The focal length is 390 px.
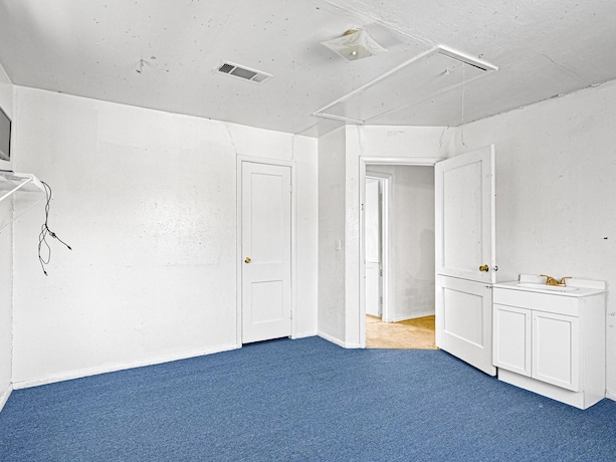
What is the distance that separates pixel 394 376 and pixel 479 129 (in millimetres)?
2684

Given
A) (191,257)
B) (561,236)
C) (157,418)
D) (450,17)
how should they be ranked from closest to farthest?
(450,17), (157,418), (561,236), (191,257)

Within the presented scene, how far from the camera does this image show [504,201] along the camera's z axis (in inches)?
151

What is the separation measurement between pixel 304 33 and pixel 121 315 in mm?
2944

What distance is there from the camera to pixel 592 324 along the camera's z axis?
2960 millimetres

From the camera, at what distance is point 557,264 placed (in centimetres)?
341

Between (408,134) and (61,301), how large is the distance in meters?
3.83

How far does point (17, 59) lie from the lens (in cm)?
275

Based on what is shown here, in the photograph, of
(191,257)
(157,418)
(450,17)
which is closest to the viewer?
(450,17)

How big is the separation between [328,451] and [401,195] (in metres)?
4.21

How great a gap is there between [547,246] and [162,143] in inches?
148

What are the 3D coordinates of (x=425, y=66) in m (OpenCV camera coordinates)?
(0.88, -1.23, 2.90)

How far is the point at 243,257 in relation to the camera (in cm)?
439

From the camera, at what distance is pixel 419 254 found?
19.5 ft

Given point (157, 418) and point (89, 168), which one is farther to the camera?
point (89, 168)

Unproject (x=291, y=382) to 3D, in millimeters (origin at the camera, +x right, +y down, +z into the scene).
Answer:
(-138, 1300, 3324)

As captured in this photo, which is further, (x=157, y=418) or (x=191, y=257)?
(x=191, y=257)

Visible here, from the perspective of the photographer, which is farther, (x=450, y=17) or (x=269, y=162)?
(x=269, y=162)

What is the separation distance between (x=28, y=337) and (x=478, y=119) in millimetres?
4722

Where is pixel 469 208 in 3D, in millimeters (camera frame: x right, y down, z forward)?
(1563, -219, 3747)

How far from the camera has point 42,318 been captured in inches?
129

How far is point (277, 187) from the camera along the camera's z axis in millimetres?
4654

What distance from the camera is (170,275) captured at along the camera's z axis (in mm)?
3899
